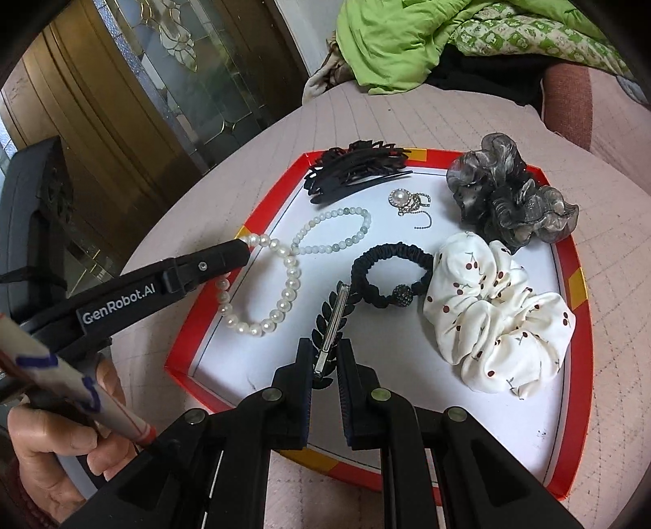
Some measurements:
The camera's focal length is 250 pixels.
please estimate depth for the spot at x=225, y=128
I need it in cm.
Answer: roughly 69.9 centimetres
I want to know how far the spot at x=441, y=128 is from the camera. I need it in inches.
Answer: roughly 10.9 inches
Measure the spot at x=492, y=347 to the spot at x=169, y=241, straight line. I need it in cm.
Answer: roughly 40.2 centimetres
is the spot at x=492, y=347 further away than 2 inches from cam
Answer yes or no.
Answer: yes
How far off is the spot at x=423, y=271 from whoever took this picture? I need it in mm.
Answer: roughly 160 millimetres
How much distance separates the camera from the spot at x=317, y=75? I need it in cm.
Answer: roughly 50.5 centimetres
